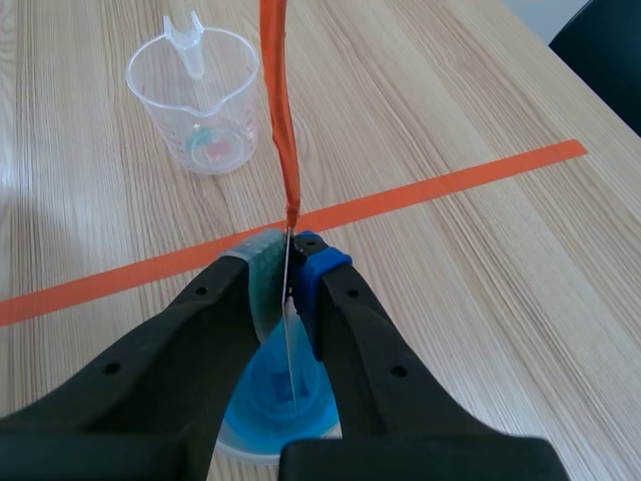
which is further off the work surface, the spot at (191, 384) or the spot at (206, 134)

the spot at (191, 384)

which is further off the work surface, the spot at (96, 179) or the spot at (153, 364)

the spot at (153, 364)

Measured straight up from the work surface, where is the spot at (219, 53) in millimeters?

69 millimetres

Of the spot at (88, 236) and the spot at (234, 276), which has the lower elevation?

the spot at (88, 236)

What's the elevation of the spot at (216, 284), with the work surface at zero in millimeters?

188 millimetres

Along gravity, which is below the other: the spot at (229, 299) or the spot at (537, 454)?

the spot at (229, 299)

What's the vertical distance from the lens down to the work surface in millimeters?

274 millimetres

